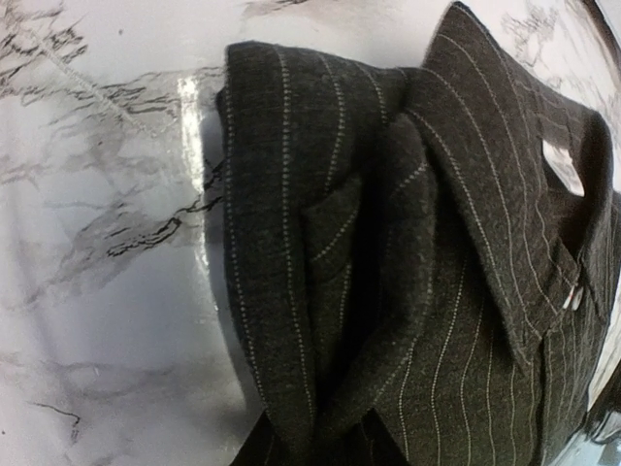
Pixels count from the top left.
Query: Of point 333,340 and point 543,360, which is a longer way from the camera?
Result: point 543,360
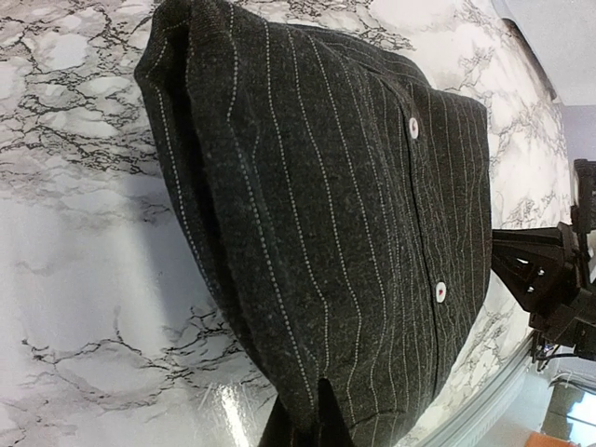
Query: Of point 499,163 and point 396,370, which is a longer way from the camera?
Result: point 499,163
